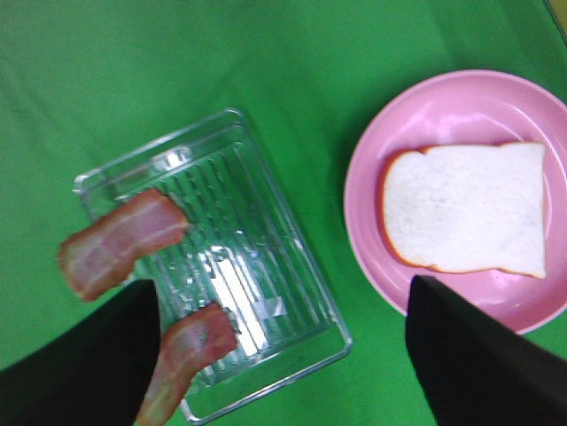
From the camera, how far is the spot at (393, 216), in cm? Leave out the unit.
34.9
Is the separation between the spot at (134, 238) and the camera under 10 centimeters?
No.
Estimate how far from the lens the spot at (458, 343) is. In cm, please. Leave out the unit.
9.2
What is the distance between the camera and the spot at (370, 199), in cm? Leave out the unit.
36.2
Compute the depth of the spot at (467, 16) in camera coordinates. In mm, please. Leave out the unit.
375
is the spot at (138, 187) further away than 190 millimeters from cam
Yes.
